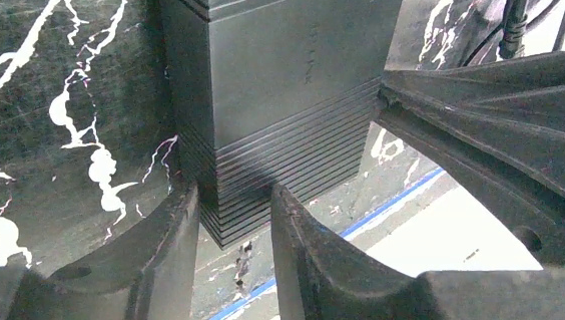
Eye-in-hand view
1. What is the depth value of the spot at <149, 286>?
roughly 6.6 cm
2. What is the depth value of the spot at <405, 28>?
roughly 20.0 cm
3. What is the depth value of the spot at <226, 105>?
roughly 11.0 cm
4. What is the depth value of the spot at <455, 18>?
roughly 22.9 cm
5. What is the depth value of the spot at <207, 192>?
roughly 13.8 cm
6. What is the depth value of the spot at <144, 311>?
roughly 6.1 cm
